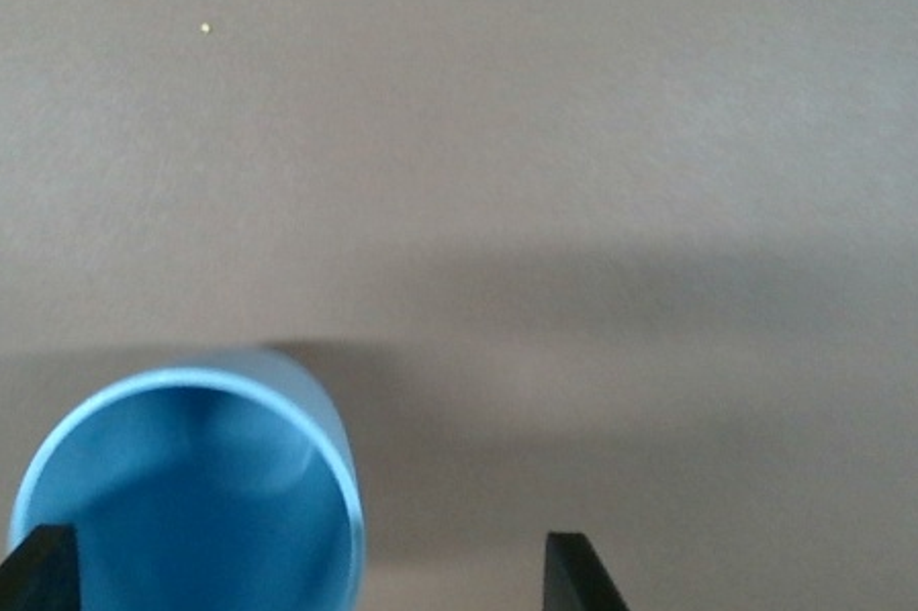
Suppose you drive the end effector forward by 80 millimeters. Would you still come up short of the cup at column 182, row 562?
no
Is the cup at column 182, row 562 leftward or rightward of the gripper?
Left.
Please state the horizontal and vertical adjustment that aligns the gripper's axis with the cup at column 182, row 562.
42 millimeters left / 26 millimeters down.
